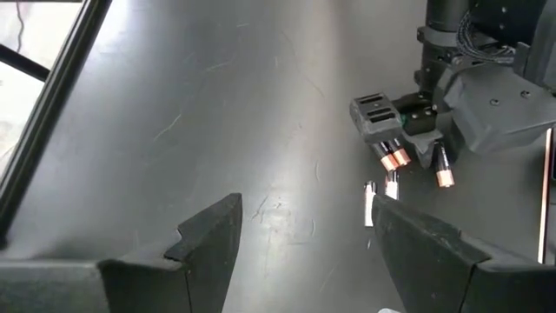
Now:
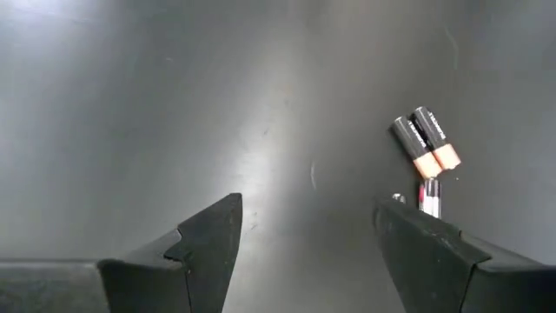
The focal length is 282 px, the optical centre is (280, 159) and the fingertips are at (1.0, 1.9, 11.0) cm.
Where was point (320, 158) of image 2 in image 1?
[321, 159]
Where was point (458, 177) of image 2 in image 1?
[411, 171]
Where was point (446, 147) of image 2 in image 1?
[401, 150]
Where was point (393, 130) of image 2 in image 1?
[368, 141]
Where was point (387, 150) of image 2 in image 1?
[365, 154]
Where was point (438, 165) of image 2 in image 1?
[395, 162]
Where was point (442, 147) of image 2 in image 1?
[398, 150]
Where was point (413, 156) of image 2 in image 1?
[380, 156]
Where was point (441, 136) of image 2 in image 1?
[397, 144]
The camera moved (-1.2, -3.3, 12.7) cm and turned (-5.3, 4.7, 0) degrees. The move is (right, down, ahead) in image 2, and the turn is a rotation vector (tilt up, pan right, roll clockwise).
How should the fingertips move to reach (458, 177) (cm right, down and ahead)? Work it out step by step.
Match in image 1: (411, 171)
Lens distortion: small
Without the rotation = (411, 171) rotated by (5.3, -4.7, 0) degrees = (384, 145)
Shift in x = 384 − 458 = -74 px
Pixels from centre = 384 − 280 = 104 px
Depth = (focal length × move right − pixels from centre × move ahead) / shift = (282 × (-1.2) − 104 × 12.7) / (-74) = (-338.4 − 1320.8) / (-74) = -1659.2 / (-74) = 22.4 cm
Right of the camera ≈ 14.3 cm
Down from the camera ≈ 1.5 cm
From the fingertips = (right, down, depth) − fingertips = (14.3, 1.5, 22.4) − (1.0, 1.9, 11.0) = (13.3, -0.4, 11.4) cm
Between the fingers? no
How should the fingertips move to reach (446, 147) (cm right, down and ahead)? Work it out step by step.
Match in image 1: (401, 150)
Lens distortion: small
Without the rotation = (401, 150) rotated by (5.3, -4.7, 0) degrees = (375, 124)
Shift in x = 375 − 446 = -71 px
Pixels from centre = 375 − 280 = 95 px
Depth = (focal length × move right − pixels from centre × move ahead) / shift = (282 × (-1.2) − 95 × 12.7) / (-71) = (-338.4 − 1206.5) / (-71) = -1544.9 / (-71) = 21.8 cm
Right of the camera ≈ 13.0 cm
Down from the camera ≈ -0.9 cm
From the fingertips = (right, down, depth) − fingertips = (13.0, -0.9, 21.8) − (1.0, 1.9, 11.0) = (12.0, -2.8, 10.8) cm
Between the fingers? no
